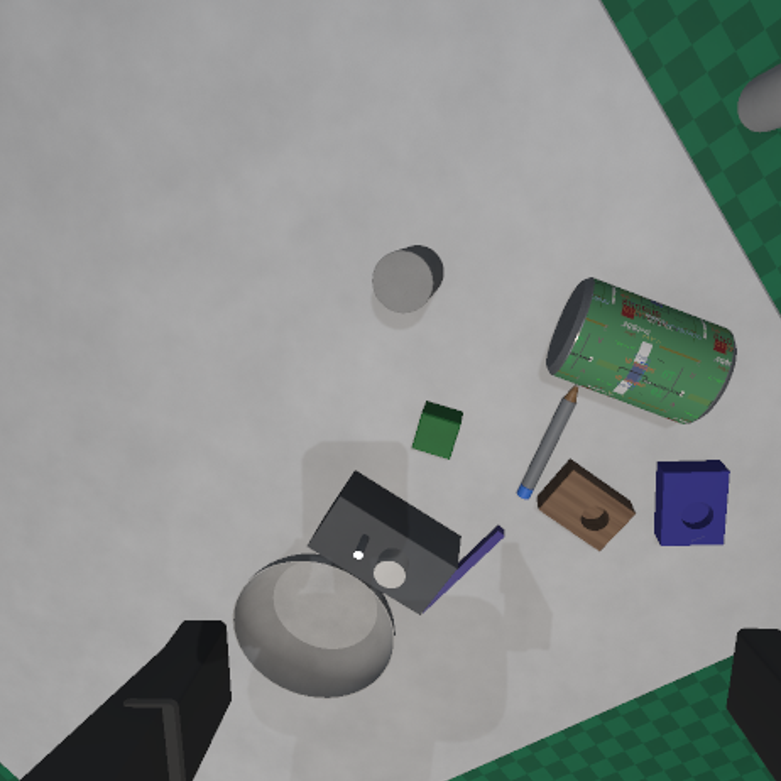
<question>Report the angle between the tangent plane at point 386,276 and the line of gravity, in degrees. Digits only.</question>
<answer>90</answer>
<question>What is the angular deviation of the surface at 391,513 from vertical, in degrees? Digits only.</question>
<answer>0</answer>
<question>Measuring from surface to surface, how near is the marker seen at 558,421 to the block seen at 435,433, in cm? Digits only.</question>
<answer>6.6</answer>
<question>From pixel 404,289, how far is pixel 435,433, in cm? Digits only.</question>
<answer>12.7</answer>
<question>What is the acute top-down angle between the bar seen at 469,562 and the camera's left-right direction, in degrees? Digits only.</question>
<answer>51</answer>
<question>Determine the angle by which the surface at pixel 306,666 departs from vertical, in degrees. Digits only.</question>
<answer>37</answer>
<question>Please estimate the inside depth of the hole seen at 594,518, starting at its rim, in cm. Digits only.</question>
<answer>2.0</answer>
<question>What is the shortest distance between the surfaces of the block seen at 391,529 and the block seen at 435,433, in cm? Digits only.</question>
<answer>6.0</answer>
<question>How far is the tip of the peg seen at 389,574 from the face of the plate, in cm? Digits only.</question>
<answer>1.8</answer>
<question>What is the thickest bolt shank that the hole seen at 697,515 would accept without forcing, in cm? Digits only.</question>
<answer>2.5</answer>
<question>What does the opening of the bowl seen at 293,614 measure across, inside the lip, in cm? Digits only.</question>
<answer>14.7</answer>
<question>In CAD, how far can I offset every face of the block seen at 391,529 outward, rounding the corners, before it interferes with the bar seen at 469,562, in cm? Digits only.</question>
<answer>0.9</answer>
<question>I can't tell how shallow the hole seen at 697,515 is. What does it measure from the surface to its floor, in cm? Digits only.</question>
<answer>1.0</answer>
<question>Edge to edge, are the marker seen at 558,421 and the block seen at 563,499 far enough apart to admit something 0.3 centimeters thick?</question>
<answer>yep</answer>
